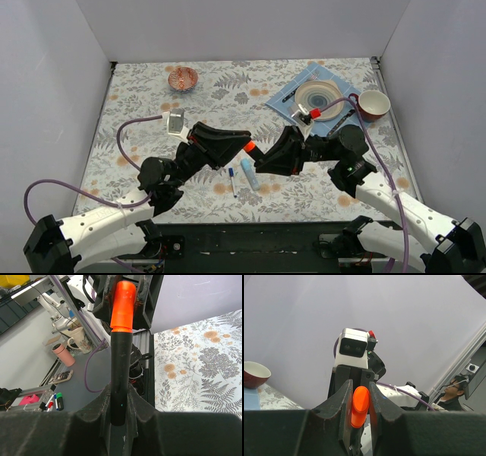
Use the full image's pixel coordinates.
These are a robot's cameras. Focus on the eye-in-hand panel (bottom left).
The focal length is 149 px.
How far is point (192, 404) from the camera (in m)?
0.417
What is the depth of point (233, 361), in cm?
45.5
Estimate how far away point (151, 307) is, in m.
0.162
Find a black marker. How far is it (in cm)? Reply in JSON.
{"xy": [120, 369], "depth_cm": 10.9}
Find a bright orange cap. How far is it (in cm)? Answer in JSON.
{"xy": [123, 303], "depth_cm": 10.3}
